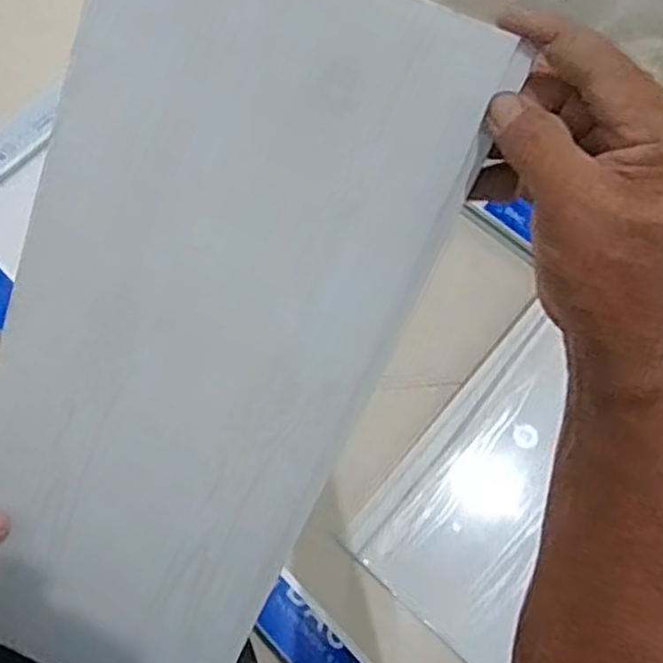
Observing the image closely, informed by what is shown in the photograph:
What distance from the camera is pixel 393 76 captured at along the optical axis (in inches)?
13.64

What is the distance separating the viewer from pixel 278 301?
40.5cm

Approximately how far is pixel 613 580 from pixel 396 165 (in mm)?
210

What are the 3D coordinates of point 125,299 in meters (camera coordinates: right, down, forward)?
(-0.124, -0.019, 0.412)

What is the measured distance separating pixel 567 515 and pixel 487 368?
51.5 centimetres

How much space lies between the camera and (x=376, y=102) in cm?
35.4

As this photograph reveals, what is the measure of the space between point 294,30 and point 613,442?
24.2cm

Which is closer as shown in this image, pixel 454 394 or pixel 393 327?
pixel 393 327

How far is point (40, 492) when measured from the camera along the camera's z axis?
45.5cm

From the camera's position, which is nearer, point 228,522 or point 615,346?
point 615,346

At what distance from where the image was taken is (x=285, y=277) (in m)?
0.400

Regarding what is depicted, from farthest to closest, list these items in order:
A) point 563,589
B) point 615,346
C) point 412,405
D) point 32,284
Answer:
point 412,405
point 32,284
point 563,589
point 615,346

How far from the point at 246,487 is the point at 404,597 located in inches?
16.73

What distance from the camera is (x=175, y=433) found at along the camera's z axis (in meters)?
0.432

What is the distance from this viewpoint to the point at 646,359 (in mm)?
314

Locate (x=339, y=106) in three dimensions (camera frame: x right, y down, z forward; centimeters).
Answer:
(0.3, -11.6, 36.2)

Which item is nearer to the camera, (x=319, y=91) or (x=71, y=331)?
(x=319, y=91)

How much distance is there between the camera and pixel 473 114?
0.341 m

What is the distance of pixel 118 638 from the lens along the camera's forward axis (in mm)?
492

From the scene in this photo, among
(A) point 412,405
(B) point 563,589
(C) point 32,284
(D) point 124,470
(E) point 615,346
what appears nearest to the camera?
(E) point 615,346

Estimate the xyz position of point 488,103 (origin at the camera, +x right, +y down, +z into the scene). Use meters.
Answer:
(0.072, -0.107, 0.338)

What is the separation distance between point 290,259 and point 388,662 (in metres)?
0.539
